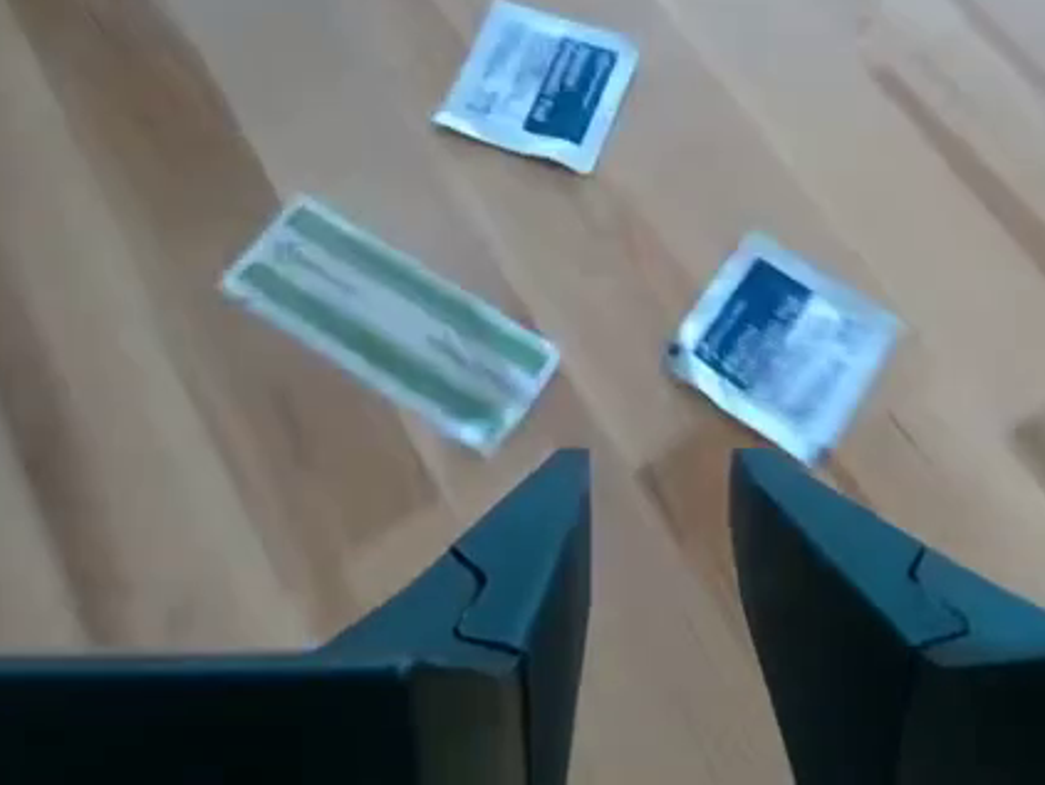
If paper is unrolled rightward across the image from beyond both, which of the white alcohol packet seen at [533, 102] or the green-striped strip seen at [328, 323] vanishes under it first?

the green-striped strip

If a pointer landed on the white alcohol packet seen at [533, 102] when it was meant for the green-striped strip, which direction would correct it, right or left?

left

